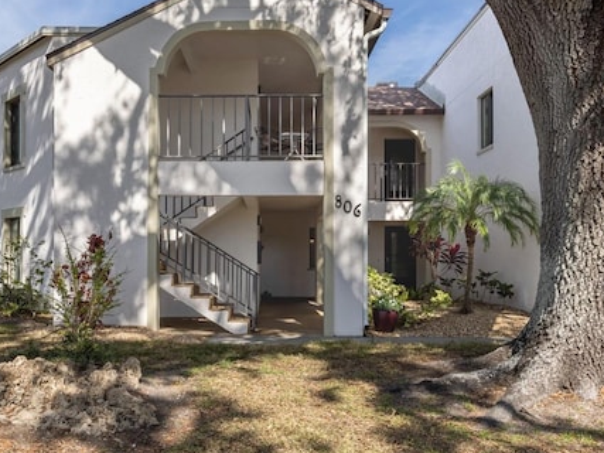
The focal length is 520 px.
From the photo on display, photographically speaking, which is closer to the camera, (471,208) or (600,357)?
(600,357)

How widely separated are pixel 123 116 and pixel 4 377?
20.2ft

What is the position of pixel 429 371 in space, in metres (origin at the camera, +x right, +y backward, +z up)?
(1.60, -6.84, -1.84)

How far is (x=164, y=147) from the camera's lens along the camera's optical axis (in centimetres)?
1207

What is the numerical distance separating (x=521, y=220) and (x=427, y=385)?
6.96m

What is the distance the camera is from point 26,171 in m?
11.5

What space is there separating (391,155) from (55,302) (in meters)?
11.3

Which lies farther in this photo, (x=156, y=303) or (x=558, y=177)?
(x=156, y=303)

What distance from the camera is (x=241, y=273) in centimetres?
1147

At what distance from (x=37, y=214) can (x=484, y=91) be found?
38.4 ft

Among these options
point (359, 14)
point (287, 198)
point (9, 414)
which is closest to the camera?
point (9, 414)

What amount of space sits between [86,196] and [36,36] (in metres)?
4.28

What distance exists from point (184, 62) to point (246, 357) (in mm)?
7083

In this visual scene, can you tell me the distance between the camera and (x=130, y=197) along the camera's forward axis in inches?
383

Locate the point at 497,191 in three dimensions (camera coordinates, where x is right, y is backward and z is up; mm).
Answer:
(4166, -11590, 757)

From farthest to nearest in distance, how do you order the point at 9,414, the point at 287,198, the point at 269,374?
the point at 287,198 > the point at 269,374 > the point at 9,414

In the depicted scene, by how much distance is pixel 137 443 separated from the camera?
14.2ft

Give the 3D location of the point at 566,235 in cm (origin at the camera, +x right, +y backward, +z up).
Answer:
(267, -554, -9)

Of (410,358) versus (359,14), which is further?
(359,14)

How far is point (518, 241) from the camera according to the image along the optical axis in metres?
12.7

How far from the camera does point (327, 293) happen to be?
9.55m

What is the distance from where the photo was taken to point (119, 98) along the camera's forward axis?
976 centimetres

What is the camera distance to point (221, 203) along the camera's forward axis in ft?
34.7
